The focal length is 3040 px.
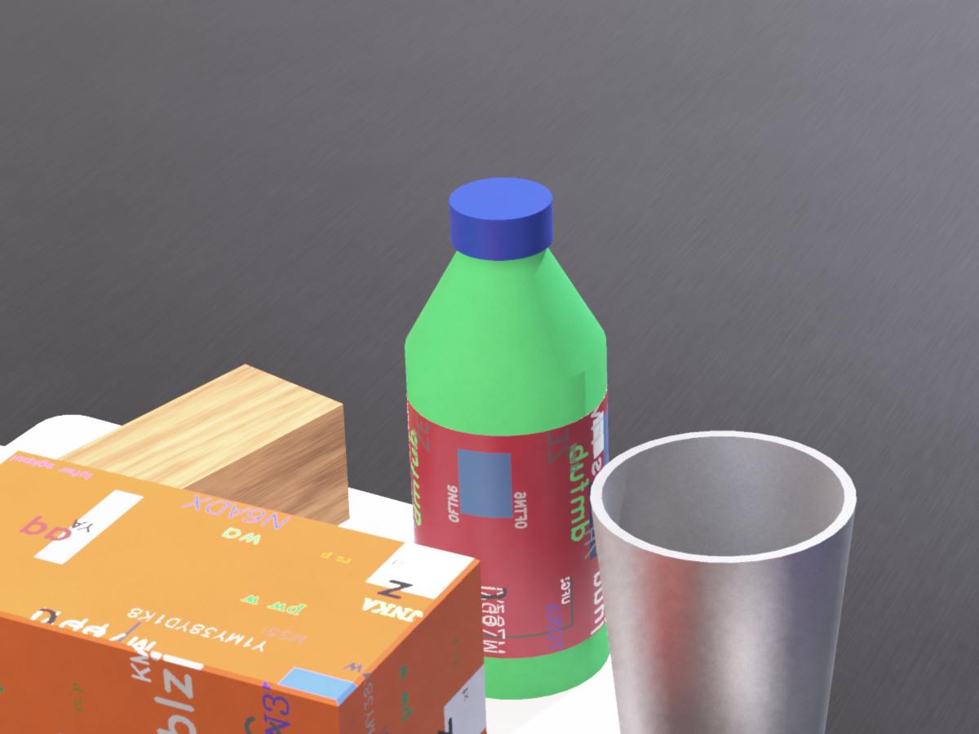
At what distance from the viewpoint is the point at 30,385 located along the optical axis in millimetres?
1128

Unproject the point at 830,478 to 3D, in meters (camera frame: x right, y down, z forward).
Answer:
(0.092, 0.030, 0.822)

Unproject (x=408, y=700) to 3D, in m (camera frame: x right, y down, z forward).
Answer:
(-0.016, 0.067, 0.611)

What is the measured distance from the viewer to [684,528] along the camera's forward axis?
0.848 metres

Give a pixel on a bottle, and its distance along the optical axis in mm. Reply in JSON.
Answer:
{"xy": [513, 437], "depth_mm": 887}

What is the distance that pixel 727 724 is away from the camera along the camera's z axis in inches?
31.81

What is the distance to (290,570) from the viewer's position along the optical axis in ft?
2.058

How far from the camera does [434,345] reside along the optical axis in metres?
0.890

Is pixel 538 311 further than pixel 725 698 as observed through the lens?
Yes

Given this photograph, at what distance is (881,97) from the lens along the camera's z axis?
1349mm

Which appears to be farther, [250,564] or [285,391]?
[285,391]

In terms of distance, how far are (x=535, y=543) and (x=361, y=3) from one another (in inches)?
24.40

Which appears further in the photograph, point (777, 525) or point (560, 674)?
point (560, 674)

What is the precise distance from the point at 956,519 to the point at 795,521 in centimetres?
19.4

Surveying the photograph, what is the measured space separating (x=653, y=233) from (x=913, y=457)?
208mm

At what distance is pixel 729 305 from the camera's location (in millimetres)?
1169

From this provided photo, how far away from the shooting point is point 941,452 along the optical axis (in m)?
1.061

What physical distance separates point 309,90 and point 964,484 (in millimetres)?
448
